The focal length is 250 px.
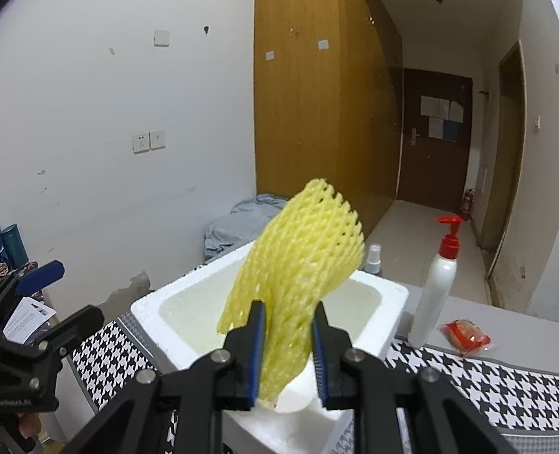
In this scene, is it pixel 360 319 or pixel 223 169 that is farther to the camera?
pixel 223 169

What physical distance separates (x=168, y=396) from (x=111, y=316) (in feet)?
3.997

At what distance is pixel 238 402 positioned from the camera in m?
0.062

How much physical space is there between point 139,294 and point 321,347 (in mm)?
1283

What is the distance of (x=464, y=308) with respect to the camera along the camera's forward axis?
0.365 m

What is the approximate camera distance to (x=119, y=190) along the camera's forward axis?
93.5 centimetres

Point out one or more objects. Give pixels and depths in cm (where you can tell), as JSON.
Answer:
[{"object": "pump bottle", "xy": [432, 291], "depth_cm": 27.4}, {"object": "small spray bottle", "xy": [373, 260], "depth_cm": 34.9}, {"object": "yellow foam net sleeve", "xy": [294, 276]}, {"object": "red packet", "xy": [465, 332], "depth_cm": 28.9}, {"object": "open white foam box", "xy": [147, 304], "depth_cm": 18.3}]

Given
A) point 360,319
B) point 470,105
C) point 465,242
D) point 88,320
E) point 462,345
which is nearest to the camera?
point 88,320

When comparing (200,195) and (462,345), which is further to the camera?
(200,195)

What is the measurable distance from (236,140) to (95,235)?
3.204 ft

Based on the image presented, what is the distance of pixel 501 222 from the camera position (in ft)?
6.037

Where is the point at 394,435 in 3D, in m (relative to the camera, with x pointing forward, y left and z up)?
(0.039, -0.027, -0.049)

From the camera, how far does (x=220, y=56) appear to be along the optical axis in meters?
1.167

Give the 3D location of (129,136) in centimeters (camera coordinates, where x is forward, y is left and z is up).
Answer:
(91.1, 65.9, 40.8)

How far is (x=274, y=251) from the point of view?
126 millimetres

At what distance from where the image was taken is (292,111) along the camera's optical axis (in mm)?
1386

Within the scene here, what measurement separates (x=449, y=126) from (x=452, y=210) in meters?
1.253

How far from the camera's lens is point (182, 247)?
130.2 centimetres
